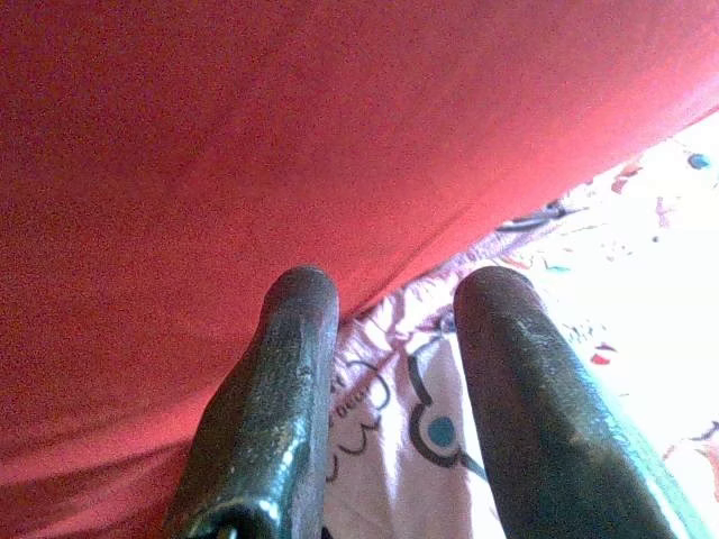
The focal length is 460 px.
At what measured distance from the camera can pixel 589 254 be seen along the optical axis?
0.604 metres

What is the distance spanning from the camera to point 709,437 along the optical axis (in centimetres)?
39.2

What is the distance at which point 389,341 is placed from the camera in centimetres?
48.3

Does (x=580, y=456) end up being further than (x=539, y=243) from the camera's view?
No

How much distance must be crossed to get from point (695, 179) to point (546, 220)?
13.10 inches

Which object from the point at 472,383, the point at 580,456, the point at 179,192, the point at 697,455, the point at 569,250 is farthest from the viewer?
the point at 569,250

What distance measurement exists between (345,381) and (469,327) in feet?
1.232

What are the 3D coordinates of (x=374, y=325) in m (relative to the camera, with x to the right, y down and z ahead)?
(0.015, 0.060, 0.498)

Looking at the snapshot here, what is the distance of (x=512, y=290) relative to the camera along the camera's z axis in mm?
90

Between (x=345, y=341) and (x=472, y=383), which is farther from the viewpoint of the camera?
(x=345, y=341)

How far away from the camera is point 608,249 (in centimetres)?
61.6

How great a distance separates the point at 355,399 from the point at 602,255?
39.7 cm

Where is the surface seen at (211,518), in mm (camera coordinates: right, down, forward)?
(-18, 29, 53)

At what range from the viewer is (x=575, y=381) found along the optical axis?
0.205 ft

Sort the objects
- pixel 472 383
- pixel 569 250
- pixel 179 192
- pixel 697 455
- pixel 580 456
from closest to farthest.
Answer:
pixel 580 456 → pixel 472 383 → pixel 179 192 → pixel 697 455 → pixel 569 250

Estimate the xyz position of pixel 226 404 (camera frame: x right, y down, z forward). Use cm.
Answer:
(-1.9, 1.9, 6.2)

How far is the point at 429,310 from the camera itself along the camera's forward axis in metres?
0.519

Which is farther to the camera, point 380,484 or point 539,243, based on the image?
point 539,243

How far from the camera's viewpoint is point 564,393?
6.1 cm

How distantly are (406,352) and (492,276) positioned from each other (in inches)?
14.34

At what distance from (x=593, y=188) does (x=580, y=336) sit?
354 mm

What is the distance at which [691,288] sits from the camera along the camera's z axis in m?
0.564
